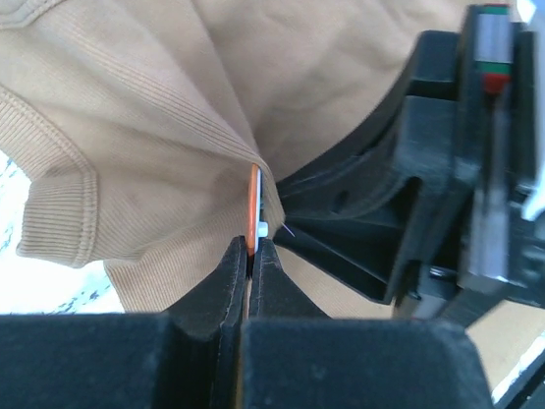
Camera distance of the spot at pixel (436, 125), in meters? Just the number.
0.088

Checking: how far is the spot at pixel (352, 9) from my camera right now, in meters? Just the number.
0.189

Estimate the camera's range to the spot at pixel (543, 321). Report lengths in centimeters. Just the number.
31.8

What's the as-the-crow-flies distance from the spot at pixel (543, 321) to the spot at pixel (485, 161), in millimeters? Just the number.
309

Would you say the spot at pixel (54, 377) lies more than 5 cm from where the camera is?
no

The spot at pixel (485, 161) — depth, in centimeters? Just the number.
8.7

